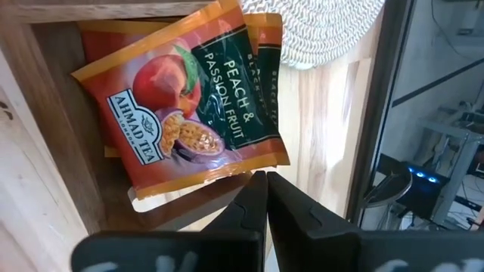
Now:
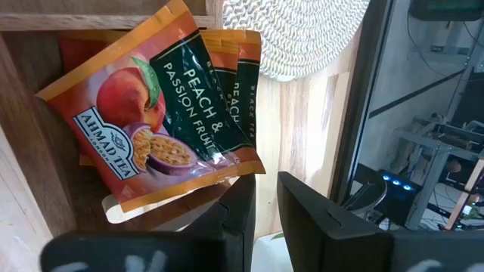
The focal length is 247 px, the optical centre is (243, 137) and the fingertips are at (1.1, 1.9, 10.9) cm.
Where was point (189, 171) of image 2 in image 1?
[214, 160]
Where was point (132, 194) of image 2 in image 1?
[153, 180]
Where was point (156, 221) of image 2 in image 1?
[179, 209]
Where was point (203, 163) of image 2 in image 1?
[229, 152]
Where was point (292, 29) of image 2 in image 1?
[310, 15]
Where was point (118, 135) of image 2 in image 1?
[149, 119]
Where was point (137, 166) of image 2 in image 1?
[162, 151]
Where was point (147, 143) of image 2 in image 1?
[177, 128]
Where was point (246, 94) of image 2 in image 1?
[267, 80]
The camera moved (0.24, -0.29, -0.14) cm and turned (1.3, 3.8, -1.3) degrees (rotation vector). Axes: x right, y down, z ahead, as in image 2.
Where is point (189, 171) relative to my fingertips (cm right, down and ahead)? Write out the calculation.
In image 1: (214, 160)
Lens distortion: small
With the camera's turn undone = (214, 160) rotated by (-1.3, -3.8, 1.3) degrees = (197, 165)
Parallax in x = 197 − 189 = 8 px, too small to triangulate
Depth by eye ≈ 10.5 cm
Right of the camera = (x − centre x) × depth / focal length = (189 − 243) × 10.5 / 247 = -2.3 cm
Down from the camera = (y − centre y) × depth / focal length = (171 − 137) × 10.5 / 247 = 1.4 cm
From the fingertips = (right, down, depth) − fingertips = (-2.3, 1.4, 10.5) − (1.1, 1.9, 10.9) = (-3.4, -0.5, -0.4) cm
Between the fingers? maybe
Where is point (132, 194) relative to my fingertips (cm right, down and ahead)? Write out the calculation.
In image 1: (153, 180)
Lens distortion: small
With the camera's turn undone = (153, 180) rotated by (-1.3, -3.8, 1.3) degrees = (132, 185)
Parallax in y = 185 − 194 = -9 px, too small to triangulate
Depth by eye ≈ 10.6 cm
Right of the camera = (x − centre x) × depth / focal length = (132 − 243) × 10.6 / 247 = -4.8 cm
Down from the camera = (y − centre y) × depth / focal length = (194 − 137) × 10.6 / 247 = 2.4 cm
From the fingertips = (right, down, depth) − fingertips = (-4.8, 2.4, 10.6) − (1.1, 1.9, 10.9) = (-5.9, 0.5, -0.3) cm
Between the fingers? no
